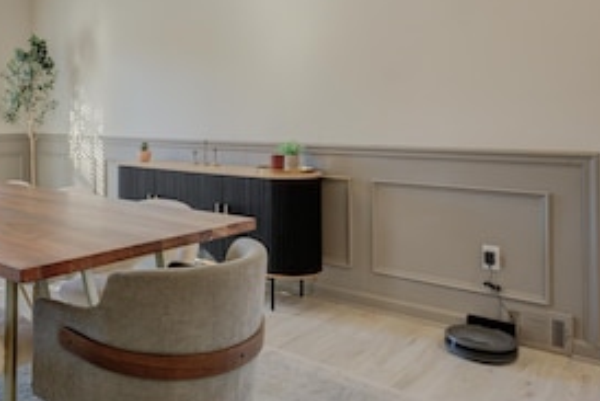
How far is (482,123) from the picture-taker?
3.52 metres

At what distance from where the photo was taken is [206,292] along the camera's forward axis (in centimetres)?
151

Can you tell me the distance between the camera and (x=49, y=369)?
162 cm

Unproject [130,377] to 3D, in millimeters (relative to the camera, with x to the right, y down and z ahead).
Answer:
(-439, 447, 1522)

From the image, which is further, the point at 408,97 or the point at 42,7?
the point at 42,7

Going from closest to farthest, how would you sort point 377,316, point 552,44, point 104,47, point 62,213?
1. point 62,213
2. point 552,44
3. point 377,316
4. point 104,47

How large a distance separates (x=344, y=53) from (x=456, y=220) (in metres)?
1.16

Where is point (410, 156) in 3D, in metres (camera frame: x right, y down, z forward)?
(0.59, -0.28, 3.71)

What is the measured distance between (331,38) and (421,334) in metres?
1.80

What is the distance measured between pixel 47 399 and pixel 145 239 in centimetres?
52

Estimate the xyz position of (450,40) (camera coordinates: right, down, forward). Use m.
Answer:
(0.80, -0.91, 3.53)

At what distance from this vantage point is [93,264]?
1577 mm

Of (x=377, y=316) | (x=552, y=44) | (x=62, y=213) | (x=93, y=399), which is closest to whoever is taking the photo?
(x=93, y=399)

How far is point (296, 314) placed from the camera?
12.5 ft

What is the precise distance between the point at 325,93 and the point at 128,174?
1594mm

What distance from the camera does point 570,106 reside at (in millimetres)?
3301

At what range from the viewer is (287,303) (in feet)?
13.1

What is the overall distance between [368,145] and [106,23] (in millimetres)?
2699

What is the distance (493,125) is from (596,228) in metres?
0.65

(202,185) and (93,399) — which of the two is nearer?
(93,399)

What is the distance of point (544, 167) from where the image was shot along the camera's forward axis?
3404 mm

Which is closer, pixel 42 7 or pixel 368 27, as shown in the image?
pixel 368 27

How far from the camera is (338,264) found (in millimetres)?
4036
